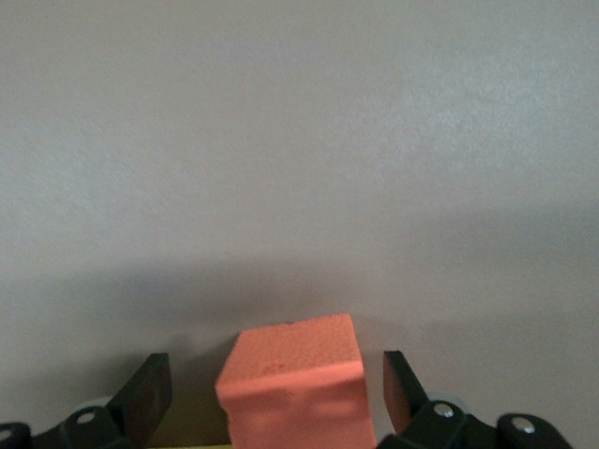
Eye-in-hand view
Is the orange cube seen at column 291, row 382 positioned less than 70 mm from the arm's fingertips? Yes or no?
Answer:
Yes
